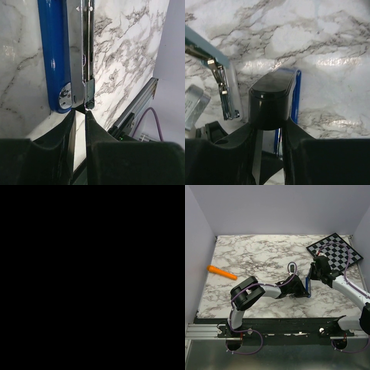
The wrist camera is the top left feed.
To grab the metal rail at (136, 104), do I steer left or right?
Right!

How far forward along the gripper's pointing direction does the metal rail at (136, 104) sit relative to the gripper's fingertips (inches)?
Approx. 7.2 inches.

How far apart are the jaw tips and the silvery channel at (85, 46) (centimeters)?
6.5 centimeters in a straight line.

